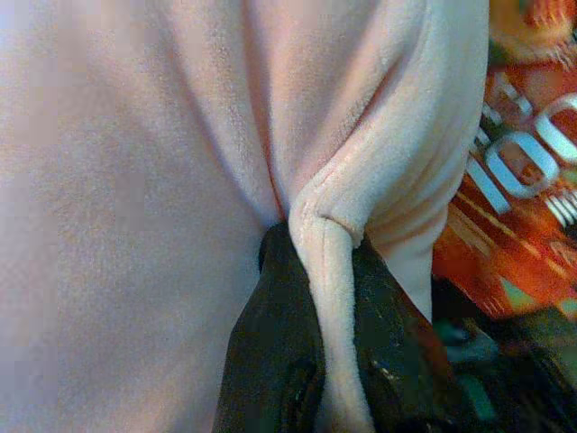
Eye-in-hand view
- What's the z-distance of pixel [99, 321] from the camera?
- 70 millimeters
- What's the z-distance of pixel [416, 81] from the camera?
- 71 millimeters
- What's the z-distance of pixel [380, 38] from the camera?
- 67 millimeters
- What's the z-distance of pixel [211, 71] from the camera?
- 68 millimeters
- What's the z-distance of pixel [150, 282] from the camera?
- 74 millimeters
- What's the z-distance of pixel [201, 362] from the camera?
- 84 millimeters
